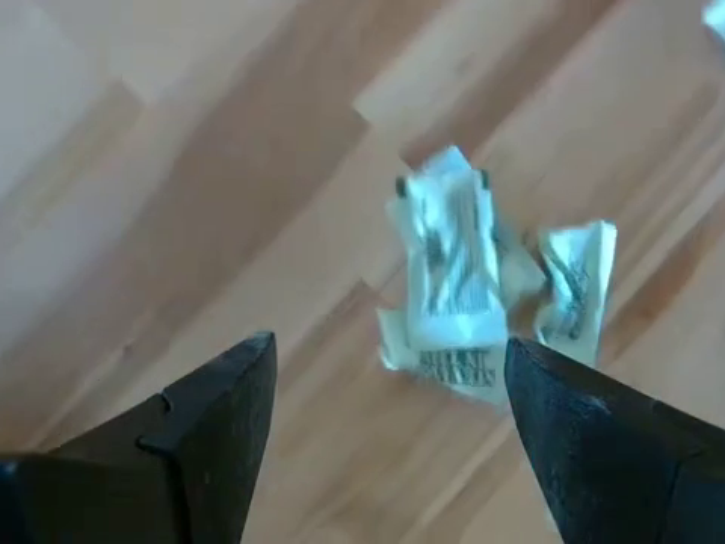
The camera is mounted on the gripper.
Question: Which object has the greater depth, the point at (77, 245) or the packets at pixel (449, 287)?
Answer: the packets at pixel (449, 287)

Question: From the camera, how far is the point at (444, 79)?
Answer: 17.1 cm

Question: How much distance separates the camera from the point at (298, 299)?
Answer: 16.8 cm

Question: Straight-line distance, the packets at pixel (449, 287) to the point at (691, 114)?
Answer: 12.2 cm

